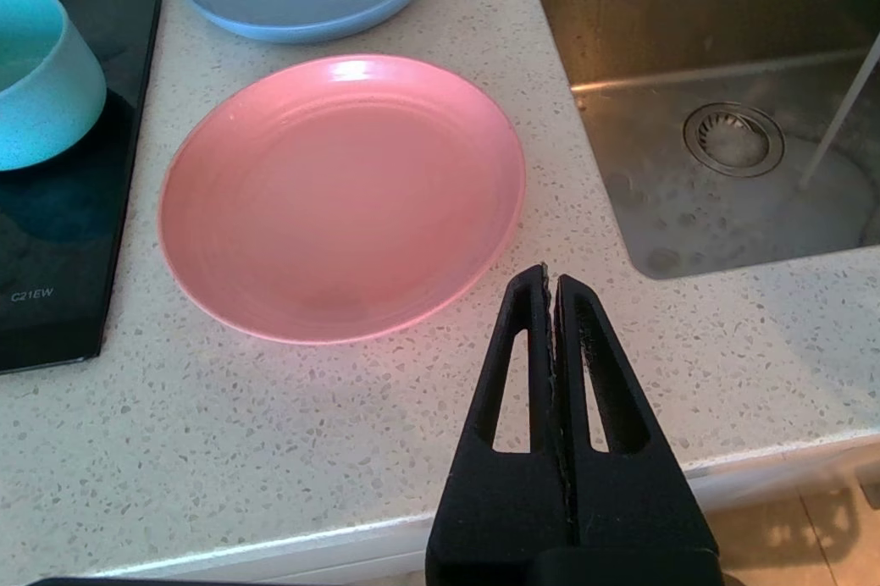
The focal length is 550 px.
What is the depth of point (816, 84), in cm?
63.4
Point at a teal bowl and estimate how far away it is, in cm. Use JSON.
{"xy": [6, 52], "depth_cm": 37.7}
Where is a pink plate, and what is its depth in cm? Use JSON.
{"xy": [341, 201], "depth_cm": 34.4}
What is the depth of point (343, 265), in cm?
32.1
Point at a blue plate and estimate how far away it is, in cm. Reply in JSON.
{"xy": [315, 28], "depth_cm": 38.4}
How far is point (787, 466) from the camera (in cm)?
28.5
